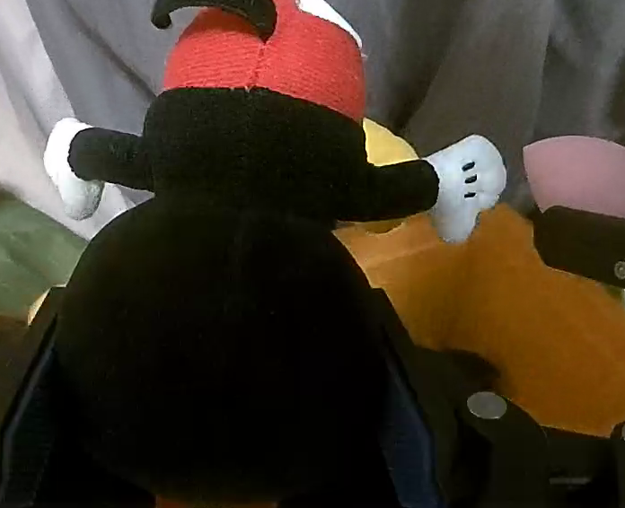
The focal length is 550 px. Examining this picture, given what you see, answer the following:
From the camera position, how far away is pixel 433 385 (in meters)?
0.089

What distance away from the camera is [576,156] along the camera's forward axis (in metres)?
0.158

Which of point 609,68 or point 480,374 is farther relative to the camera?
point 609,68

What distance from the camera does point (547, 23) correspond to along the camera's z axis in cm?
30.2

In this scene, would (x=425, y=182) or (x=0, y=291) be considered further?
(x=0, y=291)

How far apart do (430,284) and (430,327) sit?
1.57 inches

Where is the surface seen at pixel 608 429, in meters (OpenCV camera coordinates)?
(0.165, 0.102, 0.264)

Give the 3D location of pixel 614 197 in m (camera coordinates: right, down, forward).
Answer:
(0.093, -0.013, 0.151)

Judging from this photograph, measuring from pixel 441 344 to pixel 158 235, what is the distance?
1.118 feet

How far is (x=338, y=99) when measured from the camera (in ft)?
0.346

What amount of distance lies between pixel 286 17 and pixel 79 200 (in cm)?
6.6

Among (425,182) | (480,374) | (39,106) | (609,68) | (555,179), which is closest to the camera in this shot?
(425,182)

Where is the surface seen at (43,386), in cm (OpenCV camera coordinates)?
(-4.3, 2.4, 8.3)

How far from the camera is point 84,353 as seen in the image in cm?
8.7

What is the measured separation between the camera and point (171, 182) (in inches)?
3.88

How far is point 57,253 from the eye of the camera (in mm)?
285

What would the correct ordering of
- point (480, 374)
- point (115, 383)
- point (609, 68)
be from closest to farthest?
point (115, 383) < point (480, 374) < point (609, 68)

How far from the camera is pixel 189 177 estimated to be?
97 mm

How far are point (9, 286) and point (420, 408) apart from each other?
23.9 cm

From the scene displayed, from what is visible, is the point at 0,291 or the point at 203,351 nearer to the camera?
the point at 203,351

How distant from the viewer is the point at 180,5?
0.094 m

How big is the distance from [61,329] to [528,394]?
1.031ft

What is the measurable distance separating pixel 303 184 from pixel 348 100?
0.021 meters
